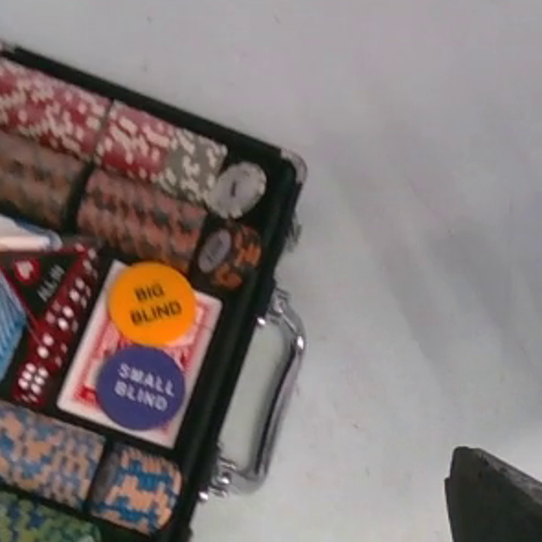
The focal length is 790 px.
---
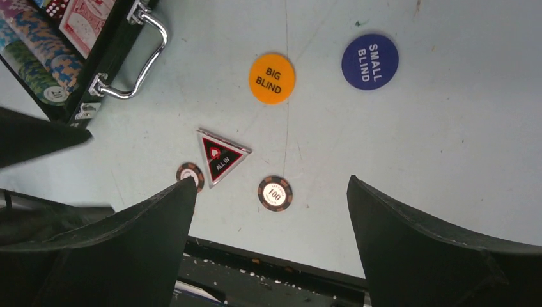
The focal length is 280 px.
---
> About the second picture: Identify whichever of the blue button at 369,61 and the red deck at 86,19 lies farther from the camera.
The red deck sits farther back.
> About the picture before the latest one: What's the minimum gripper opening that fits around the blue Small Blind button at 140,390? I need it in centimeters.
About 4.7 centimeters across.
